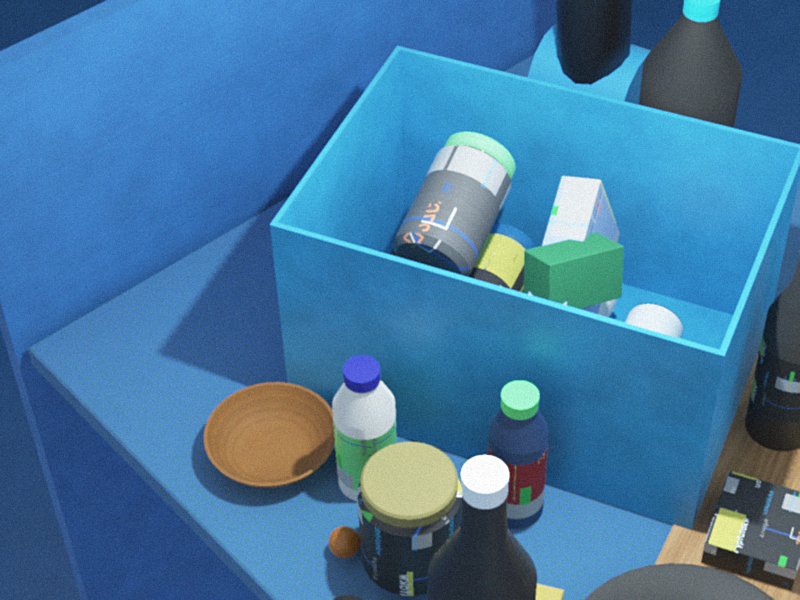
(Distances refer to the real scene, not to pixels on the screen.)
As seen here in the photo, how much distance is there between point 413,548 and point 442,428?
162 mm

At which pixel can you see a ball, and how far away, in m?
[344, 542], 1.309 m

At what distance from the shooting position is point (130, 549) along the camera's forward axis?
181.3 cm

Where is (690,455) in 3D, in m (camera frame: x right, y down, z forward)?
(0.234, 0.125, 1.271)

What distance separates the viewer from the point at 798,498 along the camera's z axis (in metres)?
1.320

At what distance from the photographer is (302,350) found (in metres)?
1.388

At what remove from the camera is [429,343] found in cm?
131.0

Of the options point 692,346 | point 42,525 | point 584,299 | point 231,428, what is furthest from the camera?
point 42,525

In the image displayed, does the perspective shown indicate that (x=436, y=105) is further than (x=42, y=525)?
No

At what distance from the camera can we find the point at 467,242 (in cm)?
136.3

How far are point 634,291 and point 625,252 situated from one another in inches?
1.78

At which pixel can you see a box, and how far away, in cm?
(756,531), 129.8 cm

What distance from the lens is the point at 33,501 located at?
2.353 metres

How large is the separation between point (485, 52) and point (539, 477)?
618mm

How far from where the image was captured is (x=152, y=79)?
1.435m

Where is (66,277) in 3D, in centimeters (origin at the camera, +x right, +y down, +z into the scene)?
(-31.7, -2.1, 149.9)

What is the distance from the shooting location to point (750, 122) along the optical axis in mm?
2928

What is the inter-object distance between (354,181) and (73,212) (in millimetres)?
263

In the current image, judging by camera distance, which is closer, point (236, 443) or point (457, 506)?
point (457, 506)
